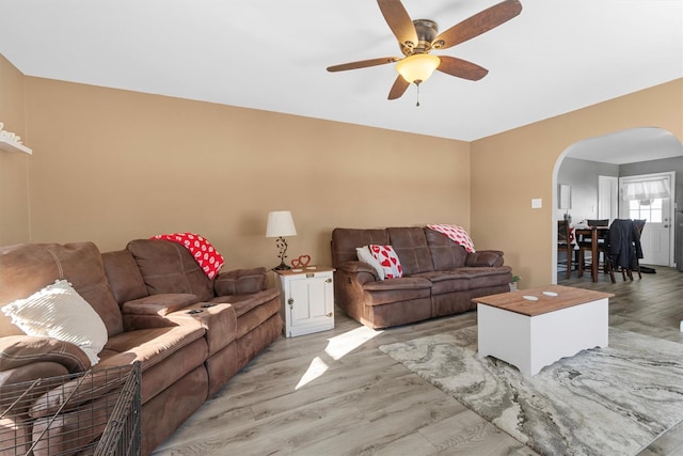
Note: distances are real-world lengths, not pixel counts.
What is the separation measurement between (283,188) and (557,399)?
321cm

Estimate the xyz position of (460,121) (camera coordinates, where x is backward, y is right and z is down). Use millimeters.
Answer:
(-4160, 1641, -1471)

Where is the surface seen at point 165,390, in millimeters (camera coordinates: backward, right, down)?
(-1567, -912, 843)

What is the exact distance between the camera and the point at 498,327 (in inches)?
90.8

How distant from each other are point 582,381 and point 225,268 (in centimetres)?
334

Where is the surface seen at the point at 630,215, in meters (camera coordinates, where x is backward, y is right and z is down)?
(-7.12, 6.82, -0.30)

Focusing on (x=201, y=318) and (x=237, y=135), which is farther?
(x=237, y=135)

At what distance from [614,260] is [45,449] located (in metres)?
6.86

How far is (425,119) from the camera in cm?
406

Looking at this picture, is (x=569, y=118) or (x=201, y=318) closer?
(x=201, y=318)

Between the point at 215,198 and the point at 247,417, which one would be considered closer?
the point at 247,417

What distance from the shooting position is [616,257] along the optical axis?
4.99 meters

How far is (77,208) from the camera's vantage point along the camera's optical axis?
2842 millimetres

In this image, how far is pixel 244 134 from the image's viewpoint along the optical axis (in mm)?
3568

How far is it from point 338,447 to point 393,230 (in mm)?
2894

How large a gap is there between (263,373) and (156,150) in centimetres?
248

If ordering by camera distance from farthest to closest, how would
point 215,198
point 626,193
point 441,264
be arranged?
1. point 626,193
2. point 441,264
3. point 215,198

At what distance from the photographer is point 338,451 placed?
1.49 m

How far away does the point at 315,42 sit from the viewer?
7.45ft

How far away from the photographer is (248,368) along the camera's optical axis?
2352 mm

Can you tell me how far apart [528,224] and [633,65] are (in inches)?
85.3

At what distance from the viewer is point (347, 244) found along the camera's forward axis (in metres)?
3.72

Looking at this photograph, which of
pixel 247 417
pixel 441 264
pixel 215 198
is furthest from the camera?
pixel 441 264
